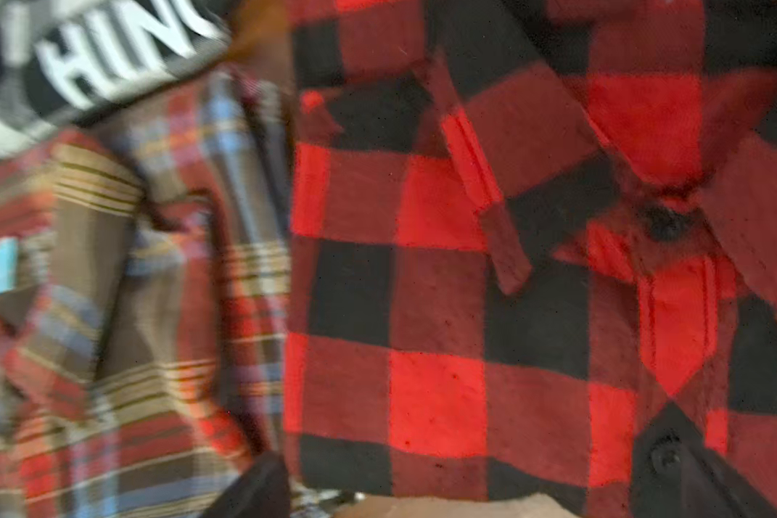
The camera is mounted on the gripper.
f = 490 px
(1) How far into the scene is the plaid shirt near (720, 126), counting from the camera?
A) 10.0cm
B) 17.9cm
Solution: B) 17.9cm
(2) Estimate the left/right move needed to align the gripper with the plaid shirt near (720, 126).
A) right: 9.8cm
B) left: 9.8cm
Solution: A) right: 9.8cm
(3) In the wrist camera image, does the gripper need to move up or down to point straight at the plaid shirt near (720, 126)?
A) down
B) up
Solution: B) up
